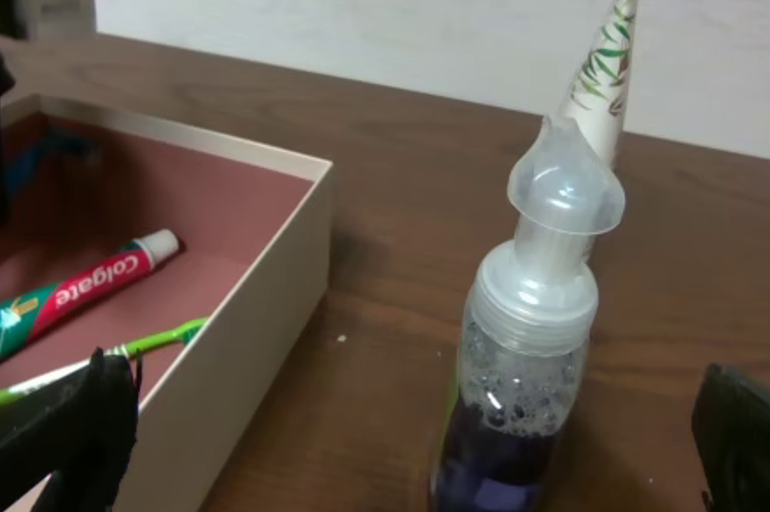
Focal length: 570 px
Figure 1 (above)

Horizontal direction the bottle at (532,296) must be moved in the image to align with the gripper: left.
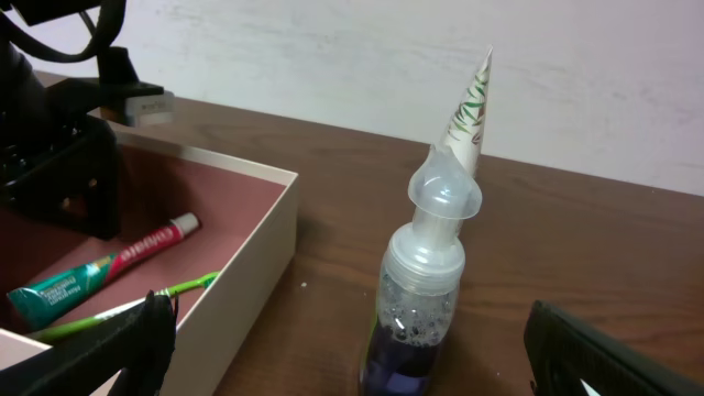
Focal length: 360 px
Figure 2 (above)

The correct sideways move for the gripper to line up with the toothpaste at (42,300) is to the left.
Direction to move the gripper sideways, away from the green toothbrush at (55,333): right.
